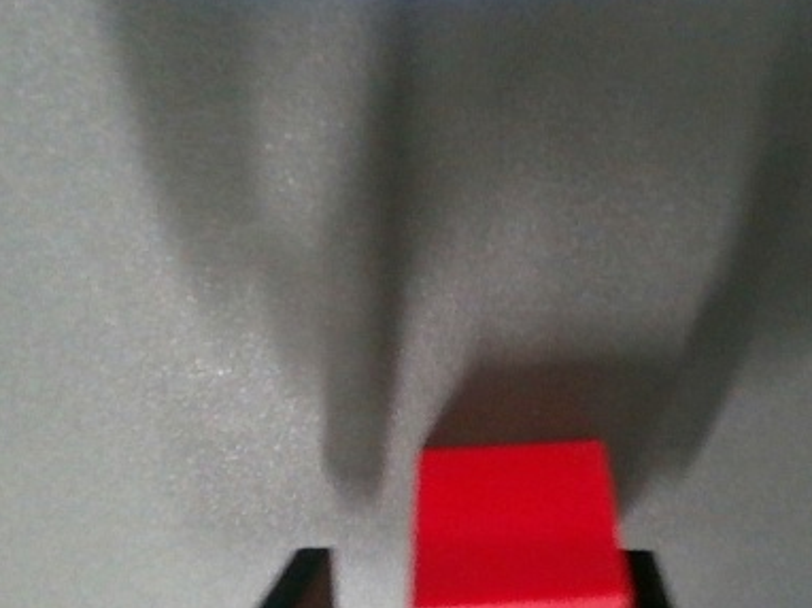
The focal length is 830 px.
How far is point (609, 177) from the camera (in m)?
0.12
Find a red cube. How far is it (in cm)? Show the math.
Position in the image: (517, 577)
Edge pixels: (413, 585), (625, 572)
Apparent span = sqrt((625 - 413)^2 + (585 - 572)^2) = 212 px
True span ≈ 3.4 cm
Depth = focal length * true span / apparent span = 830 * 3.4 / 212 = 13.3 cm
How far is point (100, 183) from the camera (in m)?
0.12
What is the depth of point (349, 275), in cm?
13.2
